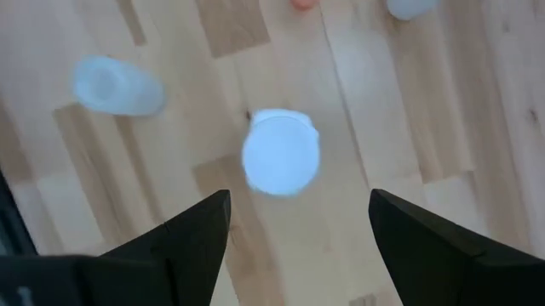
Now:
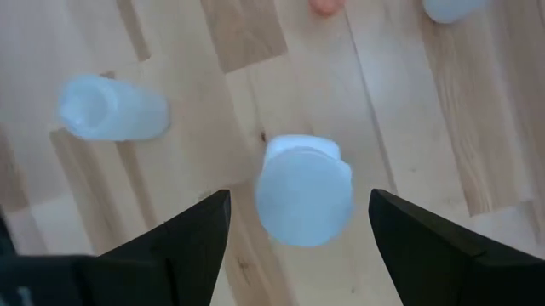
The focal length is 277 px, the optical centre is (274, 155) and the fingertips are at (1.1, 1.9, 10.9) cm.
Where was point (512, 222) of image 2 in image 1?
[457, 190]
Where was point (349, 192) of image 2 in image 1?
[317, 151]
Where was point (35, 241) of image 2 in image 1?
[41, 214]
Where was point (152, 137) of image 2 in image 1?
[148, 114]
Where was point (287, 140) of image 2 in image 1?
[268, 112]
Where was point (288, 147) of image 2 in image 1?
[269, 116]
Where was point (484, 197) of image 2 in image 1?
[436, 169]
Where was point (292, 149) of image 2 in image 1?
[272, 117]
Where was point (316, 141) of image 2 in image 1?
[292, 113]
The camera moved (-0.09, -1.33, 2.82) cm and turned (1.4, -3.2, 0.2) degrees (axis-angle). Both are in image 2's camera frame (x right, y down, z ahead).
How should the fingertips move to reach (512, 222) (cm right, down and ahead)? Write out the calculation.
Match in image 1: (457, 190)
Lens distortion: small
Without the rotation = (457, 190) rotated by (-1.4, 3.2, -0.2) degrees = (481, 198)
Shift in x = 481 − 512 = -31 px
Pixels from centre = 481 − 274 = 207 px
Depth = (focal length × move right − pixels from centre × move ahead) ÷ shift = (277 × (-0.09) − 207 × 2.82) ÷ (-31) = (-24.93 − 583.74) ÷ (-31) = -608.67 ÷ (-31) = 19.6 cm
Right of the camera ≈ 17.1 cm
Down from the camera ≈ 4.8 cm
From the fingertips = (right, down, depth) − fingertips = (17.1, 4.8, 19.6) − (1.1, 1.9, 10.9) = (16.0, 2.9, 8.7) cm
Between the fingers? no
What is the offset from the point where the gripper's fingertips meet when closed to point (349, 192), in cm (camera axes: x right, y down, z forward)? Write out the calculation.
Match in image 1: (317, 151)
Lens distortion: small
Without the rotation = (317, 151) rotated by (-1.4, 3.2, -0.2) degrees = (333, 158)
Shift in y = 158 − 192 = -34 px
Pixels from centre = 158 − 155 = 3 px
Depth = (focal length × move down − pixels from centre × move ahead) ÷ shift = (277 × (-1.33) − 3 × 2.82) ÷ (-34) = (-368.41 − 8.46) ÷ (-34) = -376.87 ÷ (-34) = 11.1 cm
Right of the camera = (x − centre x) × depth ÷ focal length = (349 − 274) × 11.1 ÷ 277 = 3.0 cm
Down from the camera = (y − centre y) × depth ÷ focal length = (192 − 155) × 11.1 ÷ 277 = 1.5 cm
From the fingertips = (right, down, depth) − fingertips = (3.0, 1.5, 11.1) − (1.1, 1.9, 10.9) = (1.9, -0.4, 0.2) cm
Between the fingers? yes
